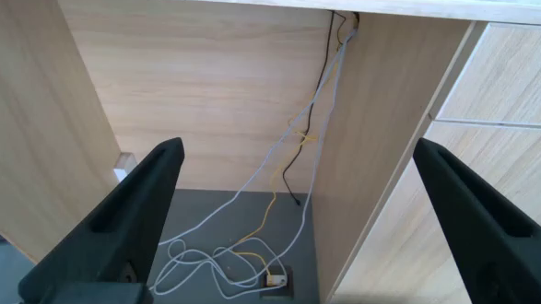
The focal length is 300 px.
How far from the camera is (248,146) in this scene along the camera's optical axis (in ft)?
3.718

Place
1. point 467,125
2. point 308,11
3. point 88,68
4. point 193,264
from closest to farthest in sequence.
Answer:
point 467,125
point 308,11
point 88,68
point 193,264

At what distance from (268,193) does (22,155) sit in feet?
2.649

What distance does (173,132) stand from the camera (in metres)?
1.107

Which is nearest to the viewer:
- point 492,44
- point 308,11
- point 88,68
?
point 492,44

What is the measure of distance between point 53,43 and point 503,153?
3.250 ft

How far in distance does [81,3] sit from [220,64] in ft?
1.219

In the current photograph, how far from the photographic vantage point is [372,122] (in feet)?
2.040

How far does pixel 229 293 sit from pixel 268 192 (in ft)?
1.386

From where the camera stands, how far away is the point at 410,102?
1.524ft

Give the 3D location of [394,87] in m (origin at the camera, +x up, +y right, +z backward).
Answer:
(0.110, 0.211, -0.525)

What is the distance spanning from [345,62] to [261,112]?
1.039 feet

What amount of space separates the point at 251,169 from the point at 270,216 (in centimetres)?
20.0

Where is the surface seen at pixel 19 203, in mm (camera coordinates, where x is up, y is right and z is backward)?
(-116, -565, -725)

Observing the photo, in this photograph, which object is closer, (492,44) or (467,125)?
(492,44)

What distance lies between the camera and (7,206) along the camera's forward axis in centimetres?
69.9

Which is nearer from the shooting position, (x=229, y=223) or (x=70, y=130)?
(x=70, y=130)

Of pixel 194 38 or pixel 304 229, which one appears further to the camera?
pixel 304 229

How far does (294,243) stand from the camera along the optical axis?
1152mm

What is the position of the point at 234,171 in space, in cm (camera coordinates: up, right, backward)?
(-7.8, -13.8, -123.0)

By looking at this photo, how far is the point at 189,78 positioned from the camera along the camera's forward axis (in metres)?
0.956

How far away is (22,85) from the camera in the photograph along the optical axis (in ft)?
2.362

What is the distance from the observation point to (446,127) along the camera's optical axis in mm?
405
